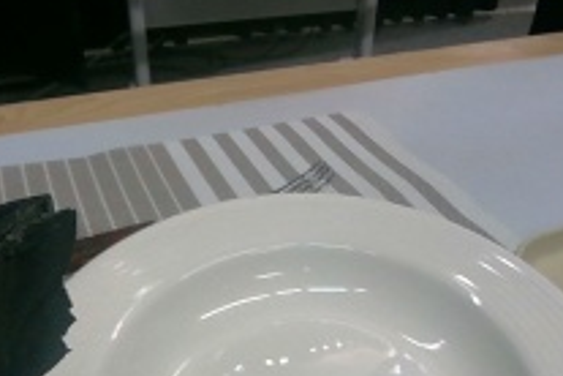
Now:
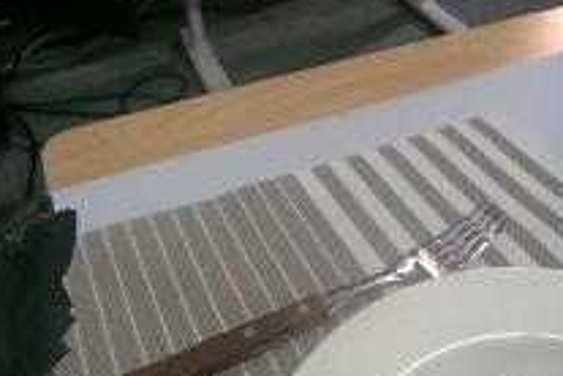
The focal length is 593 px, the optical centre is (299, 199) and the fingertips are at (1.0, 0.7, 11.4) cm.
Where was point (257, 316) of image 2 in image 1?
[97, 233]
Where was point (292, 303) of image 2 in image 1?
[129, 225]
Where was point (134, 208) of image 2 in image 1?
[10, 160]
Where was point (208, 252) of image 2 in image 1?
[67, 192]
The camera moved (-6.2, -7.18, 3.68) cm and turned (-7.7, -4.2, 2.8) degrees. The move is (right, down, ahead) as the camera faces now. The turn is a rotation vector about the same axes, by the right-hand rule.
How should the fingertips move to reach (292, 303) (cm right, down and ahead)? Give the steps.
In image 1: (129, 225)
Lens distortion: small
Corrected for the turn = (129, 225) rotated by (7.7, 4.2, -2.8) degrees = (174, 153)
Parallax in y = 153 - 303 = -150 px
Pixels from centre = 153 - 199 = -46 px
Depth = (focal length * move down - pixels from centre * move ahead) / parallax = (593 * (-7.18) - (-46) * 3.68) / (-150) = (-4257.74 - (-169.28)) / (-150) = -4088.46 / (-150) = 27.3 cm
Right of the camera = (x - centre x) * depth / focal length = (292 - 299) * 27.3 / 593 = -0.3 cm
Down from the camera = (y - centre y) * depth / focal length = (303 - 199) * 27.3 / 593 = 4.8 cm
Offset = (right, down, depth) - fingertips = (-0.3, 4.8, 27.3) - (1.0, 0.7, 11.4) = (-1.3, 4.1, 15.9) cm
Would the fingertips close on that exact spot? no
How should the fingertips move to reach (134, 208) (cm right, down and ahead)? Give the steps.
In image 1: (10, 160)
Lens distortion: small
Corrected for the turn = (10, 160) rotated by (7.7, 4.2, -2.8) degrees = (54, 94)
Parallax in y = 94 - 208 = -114 px
Pixels from centre = 94 - 199 = -105 px
Depth = (focal length * move down - pixels from centre * move ahead) / parallax = (593 * (-7.18) - (-105) * 3.68) / (-114) = (-4257.74 - (-386.4)) / (-114) = -3871.34 / (-114) = 34.0 cm
Right of the camera = (x - centre x) * depth / focal length = (134 - 299) * 34.0 / 593 = -9.5 cm
Down from the camera = (y - centre y) * depth / focal length = (208 - 199) * 34.0 / 593 = 0.5 cm
Offset = (right, down, depth) - fingertips = (-9.5, 0.5, 34.0) - (1.0, 0.7, 11.4) = (-10.5, -0.2, 22.6) cm
Would the fingertips close on that exact spot? no
